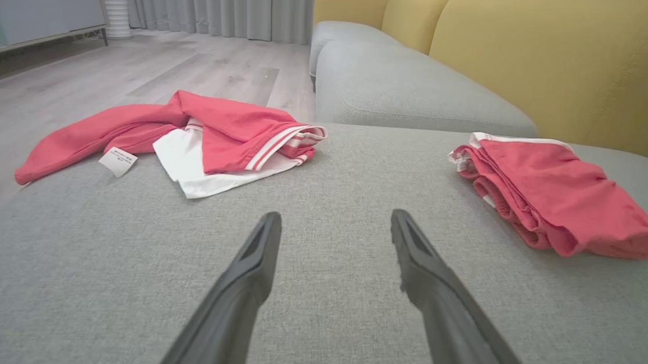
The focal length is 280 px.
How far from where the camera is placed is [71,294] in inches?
7.37

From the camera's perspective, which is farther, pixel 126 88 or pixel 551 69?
pixel 126 88

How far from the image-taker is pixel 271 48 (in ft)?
10.18

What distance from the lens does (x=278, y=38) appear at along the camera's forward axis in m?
3.60

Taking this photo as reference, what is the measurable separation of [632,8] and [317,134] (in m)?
0.81

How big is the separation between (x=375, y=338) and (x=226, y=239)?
137 mm

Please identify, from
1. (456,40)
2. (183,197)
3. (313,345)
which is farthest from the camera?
(456,40)

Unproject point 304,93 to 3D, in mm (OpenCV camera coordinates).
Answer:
(-126, -583, 1892)

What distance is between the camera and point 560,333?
188mm

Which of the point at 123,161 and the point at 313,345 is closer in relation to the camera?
the point at 313,345

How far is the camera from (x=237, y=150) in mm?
310

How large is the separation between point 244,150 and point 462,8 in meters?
1.45

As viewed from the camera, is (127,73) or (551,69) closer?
(551,69)

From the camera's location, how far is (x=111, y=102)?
1453 mm

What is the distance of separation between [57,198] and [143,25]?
412.8 cm

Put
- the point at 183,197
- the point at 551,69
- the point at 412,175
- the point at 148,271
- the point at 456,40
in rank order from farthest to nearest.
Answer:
the point at 456,40 > the point at 551,69 > the point at 412,175 > the point at 183,197 > the point at 148,271

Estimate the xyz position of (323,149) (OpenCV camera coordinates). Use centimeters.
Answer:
(-0.1, -4.2, 37.2)

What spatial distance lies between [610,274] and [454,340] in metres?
0.29

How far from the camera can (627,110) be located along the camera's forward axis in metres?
0.62

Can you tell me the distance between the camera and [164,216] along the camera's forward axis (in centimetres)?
25.0

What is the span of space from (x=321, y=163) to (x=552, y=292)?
252 millimetres

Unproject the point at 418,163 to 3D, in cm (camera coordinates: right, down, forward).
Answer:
(12.1, -2.4, 36.0)

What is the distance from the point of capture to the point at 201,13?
3407 mm
